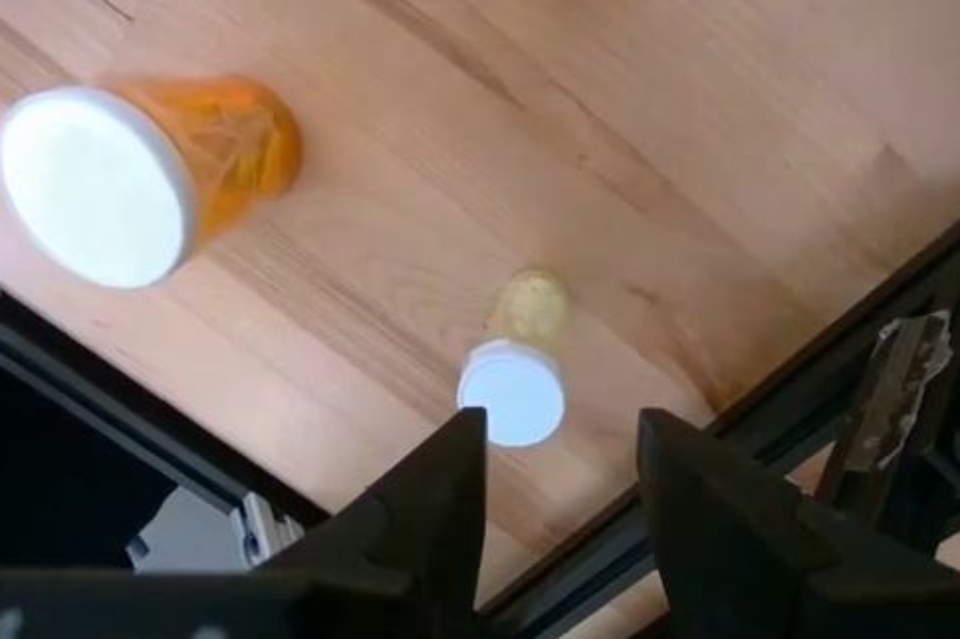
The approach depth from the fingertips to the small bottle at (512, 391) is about 39mm.
